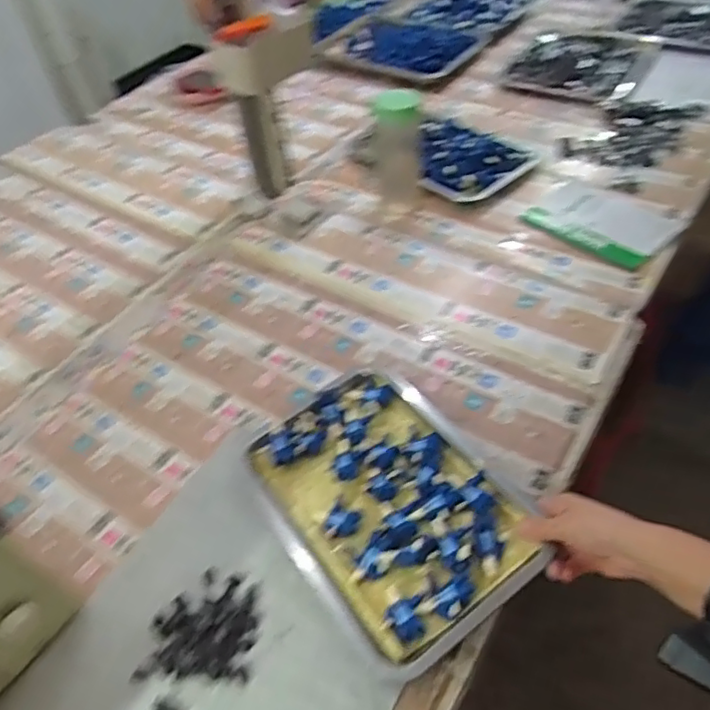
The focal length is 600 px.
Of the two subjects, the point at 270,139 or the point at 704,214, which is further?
the point at 704,214

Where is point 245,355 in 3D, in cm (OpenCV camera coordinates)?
(-14.2, 0.1, 78.2)

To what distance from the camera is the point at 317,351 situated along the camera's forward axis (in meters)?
0.782

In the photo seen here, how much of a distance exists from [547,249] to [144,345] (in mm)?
592

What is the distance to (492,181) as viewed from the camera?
98.7 centimetres

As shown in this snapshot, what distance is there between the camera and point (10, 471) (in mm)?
711

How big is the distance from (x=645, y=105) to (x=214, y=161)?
2.610 feet

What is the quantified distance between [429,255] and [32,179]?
2.520ft

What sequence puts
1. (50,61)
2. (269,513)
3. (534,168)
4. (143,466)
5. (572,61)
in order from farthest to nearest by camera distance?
(50,61) → (572,61) → (534,168) → (143,466) → (269,513)

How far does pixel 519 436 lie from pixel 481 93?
81.5cm

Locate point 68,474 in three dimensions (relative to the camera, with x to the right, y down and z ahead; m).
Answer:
(-0.332, 0.139, 0.698)

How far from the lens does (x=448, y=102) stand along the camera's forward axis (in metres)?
1.213

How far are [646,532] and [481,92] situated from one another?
38.69 inches

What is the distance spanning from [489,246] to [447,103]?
1.566 feet

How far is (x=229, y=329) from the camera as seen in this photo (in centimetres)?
82.6

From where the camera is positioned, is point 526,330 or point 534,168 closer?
point 526,330

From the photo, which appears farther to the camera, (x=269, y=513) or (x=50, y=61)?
(x=50, y=61)

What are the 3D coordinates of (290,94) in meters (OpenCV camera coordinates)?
(-0.131, -0.528, 1.219)

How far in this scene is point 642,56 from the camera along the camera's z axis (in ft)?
3.918

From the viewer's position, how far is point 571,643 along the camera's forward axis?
3.554 feet

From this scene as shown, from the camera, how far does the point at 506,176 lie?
975mm

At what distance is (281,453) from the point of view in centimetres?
66.2

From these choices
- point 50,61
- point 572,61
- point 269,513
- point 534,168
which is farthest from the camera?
point 50,61
